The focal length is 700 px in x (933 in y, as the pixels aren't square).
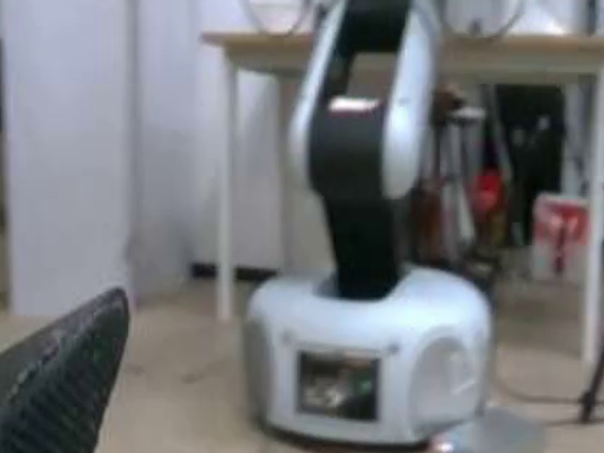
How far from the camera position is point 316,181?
122.4cm

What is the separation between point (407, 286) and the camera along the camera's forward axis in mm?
1306

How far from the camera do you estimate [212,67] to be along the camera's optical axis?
2268 millimetres

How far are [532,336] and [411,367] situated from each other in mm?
800

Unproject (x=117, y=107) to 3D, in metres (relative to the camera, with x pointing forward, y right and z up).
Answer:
(1.864, -0.464, 0.226)

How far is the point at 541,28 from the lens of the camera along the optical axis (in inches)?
66.59

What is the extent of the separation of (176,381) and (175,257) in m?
0.742

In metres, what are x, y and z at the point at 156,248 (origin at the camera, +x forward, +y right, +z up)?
(2.128, -0.422, -0.052)

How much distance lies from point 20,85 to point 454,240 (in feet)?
4.588

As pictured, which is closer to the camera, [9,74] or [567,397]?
[567,397]

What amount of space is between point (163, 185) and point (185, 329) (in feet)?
1.446

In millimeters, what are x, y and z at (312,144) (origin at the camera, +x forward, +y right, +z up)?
(1209, 22, 103)

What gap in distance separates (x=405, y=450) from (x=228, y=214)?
884mm

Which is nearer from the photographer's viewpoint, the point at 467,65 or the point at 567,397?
the point at 567,397

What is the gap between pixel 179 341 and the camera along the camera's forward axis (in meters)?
1.759

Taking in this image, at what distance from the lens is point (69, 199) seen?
1.874 metres

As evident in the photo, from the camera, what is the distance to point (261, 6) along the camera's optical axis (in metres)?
2.143

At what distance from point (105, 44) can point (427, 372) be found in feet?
3.630

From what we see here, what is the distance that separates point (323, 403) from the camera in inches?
47.25

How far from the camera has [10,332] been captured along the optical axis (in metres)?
1.827
